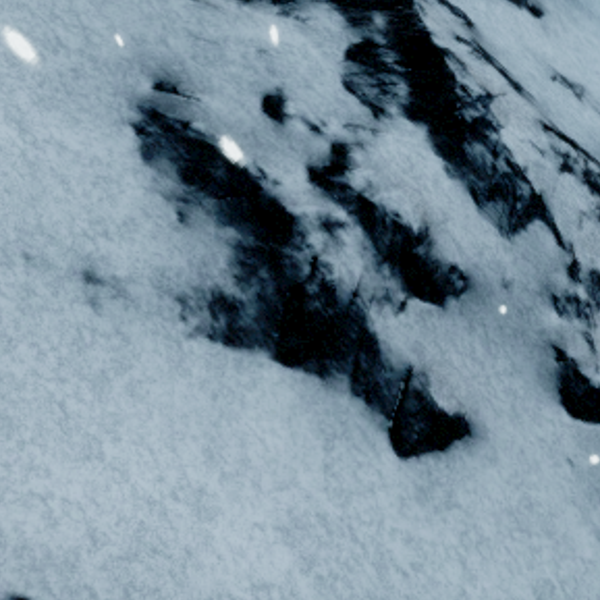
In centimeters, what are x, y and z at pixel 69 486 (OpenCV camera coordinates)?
(-101, 84, 293)

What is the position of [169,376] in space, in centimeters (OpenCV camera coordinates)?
(-66, 42, 347)

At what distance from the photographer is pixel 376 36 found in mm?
5656

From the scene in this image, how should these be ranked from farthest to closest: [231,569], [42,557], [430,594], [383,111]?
[383,111], [430,594], [231,569], [42,557]

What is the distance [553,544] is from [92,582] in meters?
2.60

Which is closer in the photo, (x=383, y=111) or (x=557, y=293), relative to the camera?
(x=557, y=293)

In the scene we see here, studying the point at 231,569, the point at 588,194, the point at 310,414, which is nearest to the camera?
the point at 231,569

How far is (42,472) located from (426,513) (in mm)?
1969

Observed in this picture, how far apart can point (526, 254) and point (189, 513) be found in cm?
314

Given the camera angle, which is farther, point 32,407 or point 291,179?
point 291,179

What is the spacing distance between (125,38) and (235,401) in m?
2.54

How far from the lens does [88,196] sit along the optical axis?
154 inches

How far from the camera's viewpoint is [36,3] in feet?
15.1

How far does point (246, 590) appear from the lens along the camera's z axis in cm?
291

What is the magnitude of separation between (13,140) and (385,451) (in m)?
2.62

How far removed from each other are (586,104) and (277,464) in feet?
17.9

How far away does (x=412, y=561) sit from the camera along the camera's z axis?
3.30 meters

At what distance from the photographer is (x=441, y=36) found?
19.4ft

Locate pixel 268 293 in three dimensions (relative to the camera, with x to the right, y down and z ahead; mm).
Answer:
(-165, -1, 3954)

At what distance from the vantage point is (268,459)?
3394 millimetres

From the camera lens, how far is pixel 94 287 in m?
3.60

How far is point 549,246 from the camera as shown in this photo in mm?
5001

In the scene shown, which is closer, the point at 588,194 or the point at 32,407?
the point at 32,407
